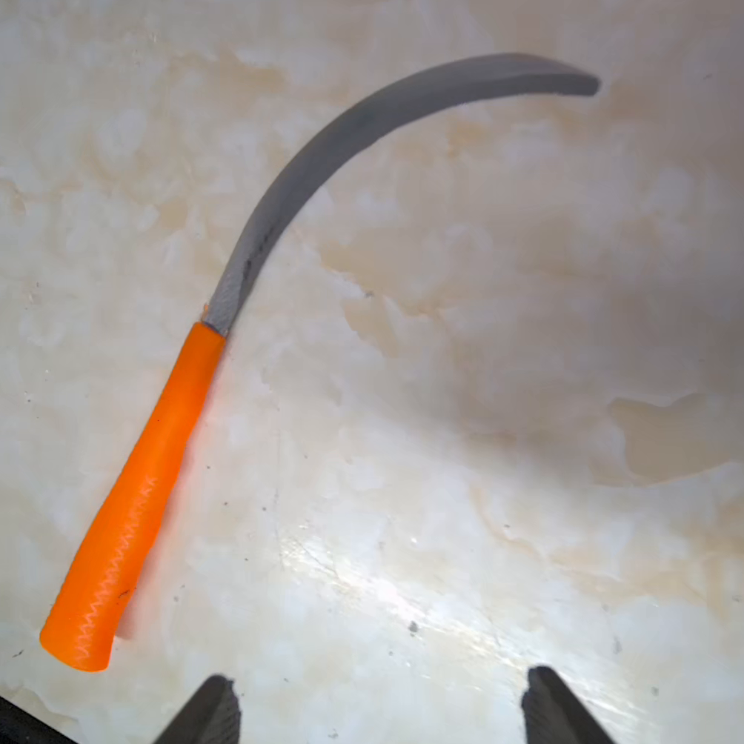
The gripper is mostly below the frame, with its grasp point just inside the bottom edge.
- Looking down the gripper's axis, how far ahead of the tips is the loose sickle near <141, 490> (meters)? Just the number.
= 0.112
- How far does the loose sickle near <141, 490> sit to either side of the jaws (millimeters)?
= left by 102
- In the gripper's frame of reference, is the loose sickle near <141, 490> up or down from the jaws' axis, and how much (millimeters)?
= down by 30
